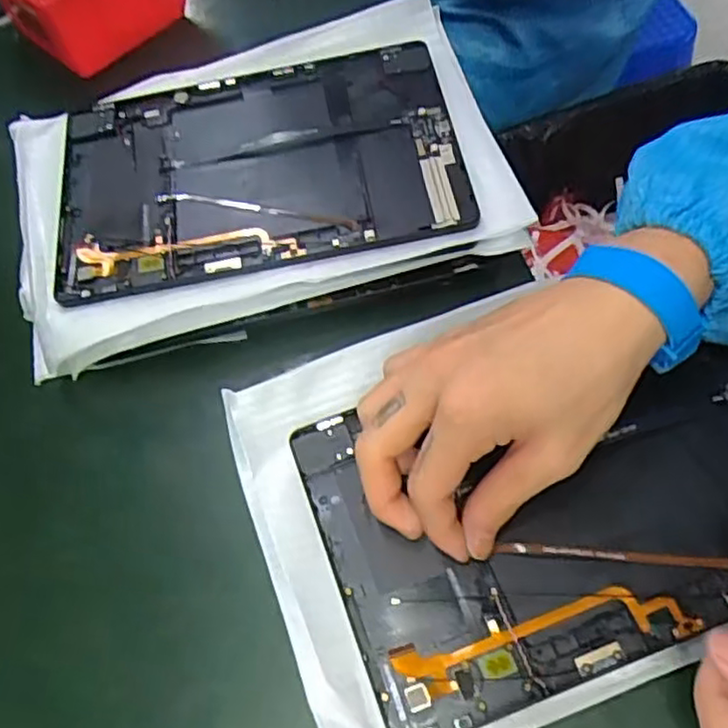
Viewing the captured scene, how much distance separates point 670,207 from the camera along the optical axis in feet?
0.993

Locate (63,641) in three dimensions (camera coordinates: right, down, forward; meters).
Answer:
(-0.139, 0.129, 0.321)

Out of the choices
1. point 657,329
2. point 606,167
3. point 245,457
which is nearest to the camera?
point 657,329

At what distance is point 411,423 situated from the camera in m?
0.301

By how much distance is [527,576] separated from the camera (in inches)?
12.34

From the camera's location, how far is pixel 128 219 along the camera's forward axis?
396mm

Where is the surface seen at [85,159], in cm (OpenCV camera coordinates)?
(-16.9, -12.4, 42.0)

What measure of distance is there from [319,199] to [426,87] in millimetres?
106

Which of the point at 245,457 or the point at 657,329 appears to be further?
the point at 245,457

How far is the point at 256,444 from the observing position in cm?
35.4

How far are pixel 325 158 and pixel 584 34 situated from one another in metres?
0.499

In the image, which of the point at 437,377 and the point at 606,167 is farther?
the point at 606,167

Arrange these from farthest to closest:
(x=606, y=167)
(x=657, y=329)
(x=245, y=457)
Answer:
(x=606, y=167), (x=245, y=457), (x=657, y=329)

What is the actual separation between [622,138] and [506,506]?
1.846 ft

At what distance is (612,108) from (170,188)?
49.0 cm

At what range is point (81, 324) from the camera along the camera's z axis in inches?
14.40

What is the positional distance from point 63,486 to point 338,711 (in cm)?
18.4

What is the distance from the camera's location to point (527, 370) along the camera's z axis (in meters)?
0.277

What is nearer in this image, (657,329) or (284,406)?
(657,329)

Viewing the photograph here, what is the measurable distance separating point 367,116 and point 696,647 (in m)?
0.332

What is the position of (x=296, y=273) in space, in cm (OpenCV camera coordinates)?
(-3.6, -4.9, 37.1)

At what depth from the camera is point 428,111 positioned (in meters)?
0.421

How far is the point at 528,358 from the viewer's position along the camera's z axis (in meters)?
0.279
